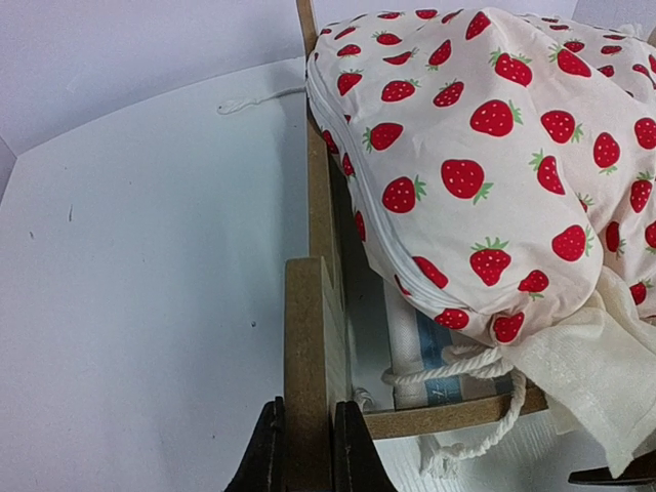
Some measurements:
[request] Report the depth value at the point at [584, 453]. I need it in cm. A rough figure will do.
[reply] 18
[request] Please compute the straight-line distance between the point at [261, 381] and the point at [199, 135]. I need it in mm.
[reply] 287
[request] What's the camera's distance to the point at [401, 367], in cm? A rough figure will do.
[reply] 17
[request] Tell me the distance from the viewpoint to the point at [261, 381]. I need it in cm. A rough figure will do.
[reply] 23
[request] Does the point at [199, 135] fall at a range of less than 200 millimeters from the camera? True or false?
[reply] False
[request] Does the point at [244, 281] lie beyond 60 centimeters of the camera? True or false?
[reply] False
